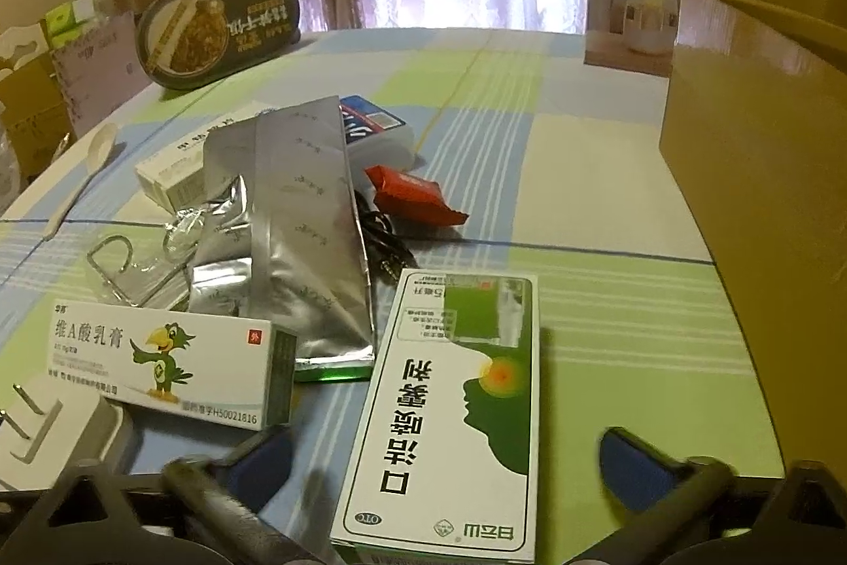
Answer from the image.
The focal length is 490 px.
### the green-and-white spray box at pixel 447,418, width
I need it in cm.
5.5 cm

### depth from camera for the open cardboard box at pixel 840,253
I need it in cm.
12.3 cm

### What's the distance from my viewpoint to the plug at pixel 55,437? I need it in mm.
142 mm

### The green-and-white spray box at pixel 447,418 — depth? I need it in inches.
5.9 in

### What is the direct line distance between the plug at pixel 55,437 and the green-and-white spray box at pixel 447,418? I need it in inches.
6.0 in

